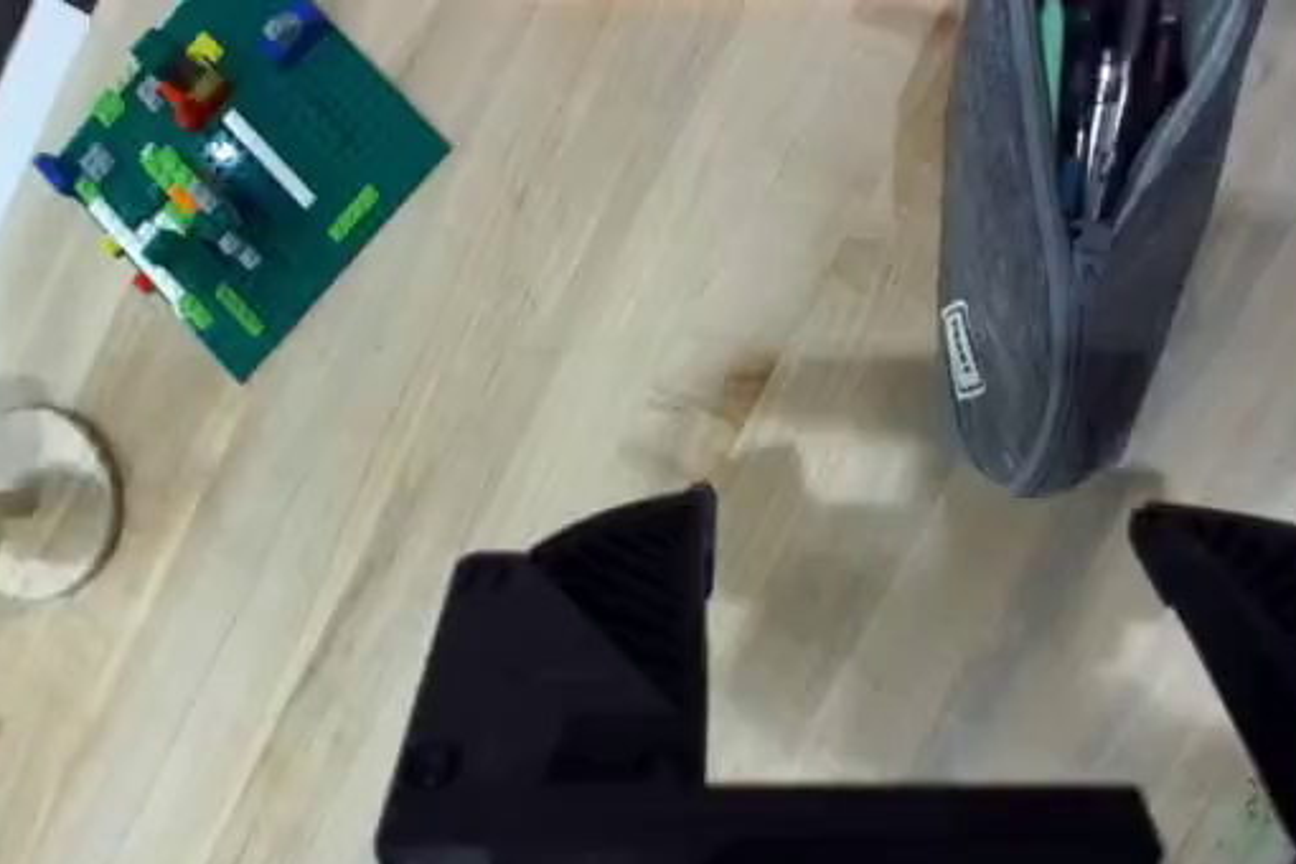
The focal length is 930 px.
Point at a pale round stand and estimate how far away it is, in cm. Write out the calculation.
Pixel: (16, 529)
Opposite edges: (16, 410), (16, 598)
Span in pixels = 598 - 410 = 188 px
Actual span ~ 10.0 cm
Depth = focal length * actual span / span in pixels = 930 * 10.0 / 188 = 49.5 cm
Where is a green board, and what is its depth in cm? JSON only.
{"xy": [344, 130], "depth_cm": 45.5}
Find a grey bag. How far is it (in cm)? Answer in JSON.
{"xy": [1055, 301], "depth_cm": 30.8}
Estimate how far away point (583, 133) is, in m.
0.436
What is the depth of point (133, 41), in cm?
48.1
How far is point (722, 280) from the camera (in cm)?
42.4
